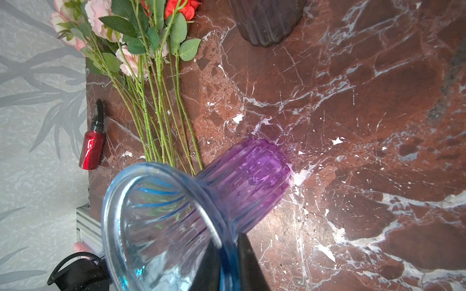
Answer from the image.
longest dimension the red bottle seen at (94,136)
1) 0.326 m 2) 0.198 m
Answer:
2) 0.198 m
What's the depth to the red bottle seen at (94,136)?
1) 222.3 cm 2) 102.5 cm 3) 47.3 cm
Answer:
3) 47.3 cm
